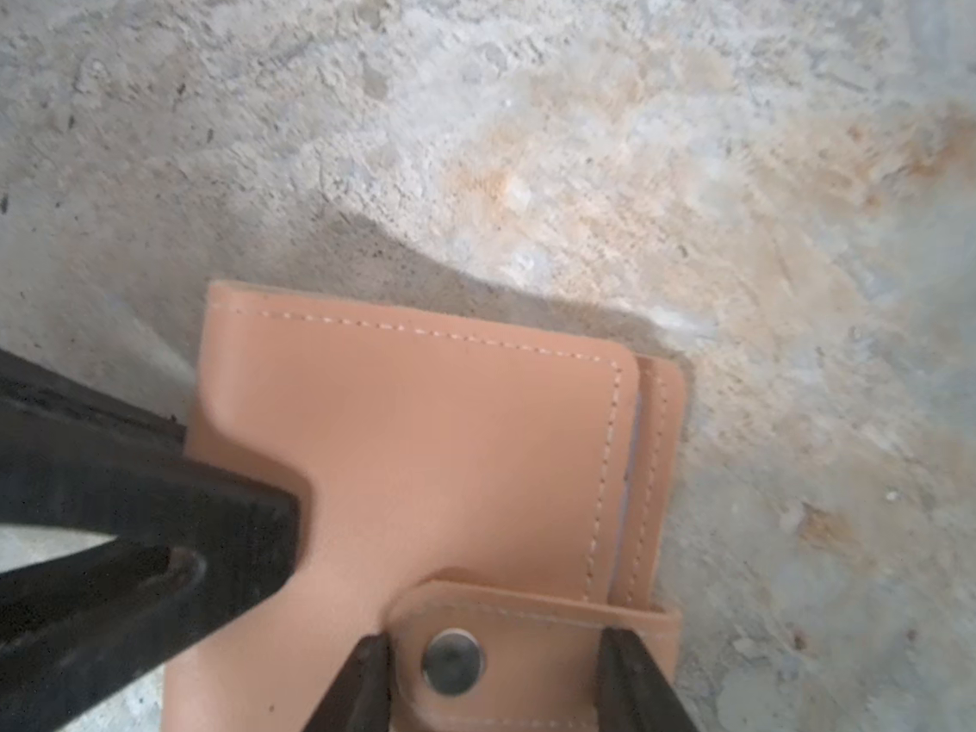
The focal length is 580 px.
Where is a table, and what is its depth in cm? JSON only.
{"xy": [860, 46], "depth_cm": 10.0}
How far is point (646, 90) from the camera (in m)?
0.106
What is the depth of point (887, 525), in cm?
10.0
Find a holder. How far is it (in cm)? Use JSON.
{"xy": [412, 423], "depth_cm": 10.1}
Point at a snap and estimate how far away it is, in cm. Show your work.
Location: (452, 660)
Opposite edges: (430, 685), (476, 640)
Size in pixels = sqrt((476 - 430)**2 + (685 - 640)**2) = 64 px
Physical size ~ 1.1 cm
Depth = focal length * physical size / size in pixels = 580 * 1.1 / 64 = 10.0 cm
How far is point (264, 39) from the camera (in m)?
0.117
